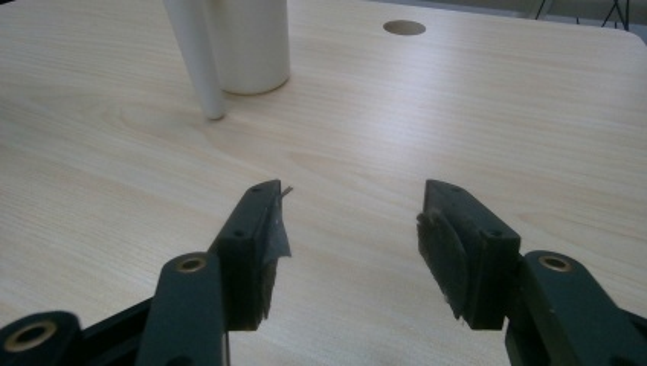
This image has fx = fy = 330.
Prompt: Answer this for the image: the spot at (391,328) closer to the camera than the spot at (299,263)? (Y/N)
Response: Y

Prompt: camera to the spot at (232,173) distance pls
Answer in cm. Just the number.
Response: 21.7

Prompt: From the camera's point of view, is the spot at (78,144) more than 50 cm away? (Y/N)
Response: N

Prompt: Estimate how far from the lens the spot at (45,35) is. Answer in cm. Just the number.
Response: 38.4

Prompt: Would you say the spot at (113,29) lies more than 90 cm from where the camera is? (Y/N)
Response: N

